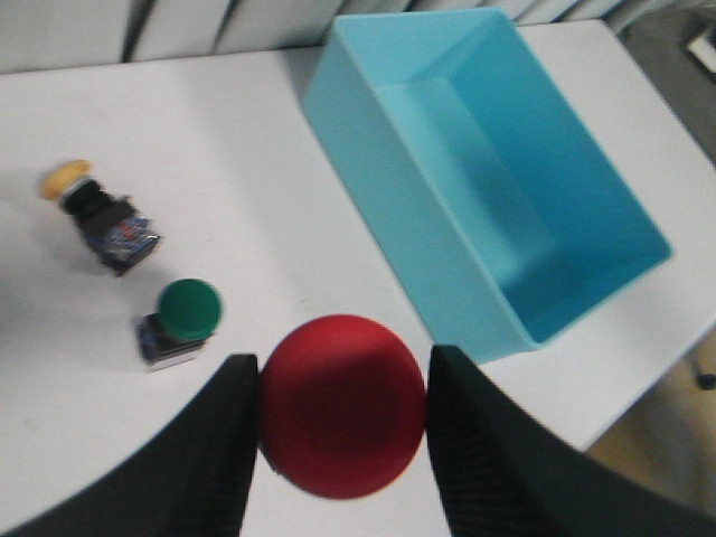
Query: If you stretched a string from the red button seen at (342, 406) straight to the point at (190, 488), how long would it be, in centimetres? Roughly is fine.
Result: approx. 5cm
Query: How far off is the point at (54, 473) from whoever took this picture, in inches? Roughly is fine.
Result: approx. 13in
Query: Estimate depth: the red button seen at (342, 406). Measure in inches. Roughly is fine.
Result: approx. 4in
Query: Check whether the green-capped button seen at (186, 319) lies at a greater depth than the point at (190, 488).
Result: yep
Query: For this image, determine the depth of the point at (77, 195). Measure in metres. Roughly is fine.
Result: approx. 0.37m
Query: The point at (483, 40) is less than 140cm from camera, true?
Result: yep
